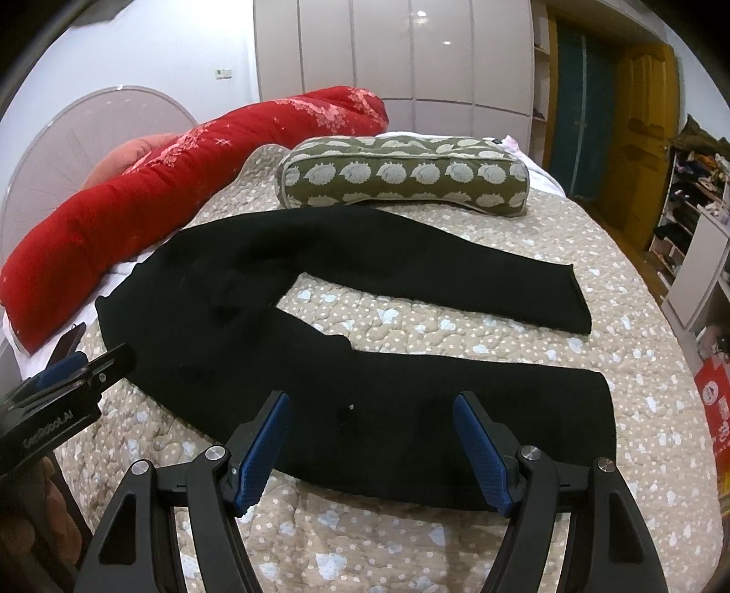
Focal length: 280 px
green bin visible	false
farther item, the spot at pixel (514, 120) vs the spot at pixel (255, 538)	the spot at pixel (514, 120)
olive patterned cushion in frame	true
